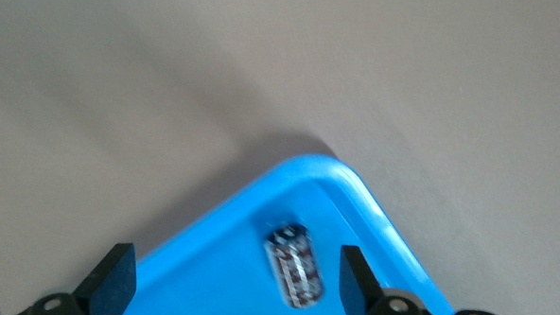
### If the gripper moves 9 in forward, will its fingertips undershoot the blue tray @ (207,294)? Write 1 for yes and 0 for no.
0

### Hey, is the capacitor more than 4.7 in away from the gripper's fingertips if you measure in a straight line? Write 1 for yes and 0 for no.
0

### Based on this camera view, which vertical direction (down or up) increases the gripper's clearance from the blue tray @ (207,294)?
Up

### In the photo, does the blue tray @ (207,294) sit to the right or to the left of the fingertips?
Left

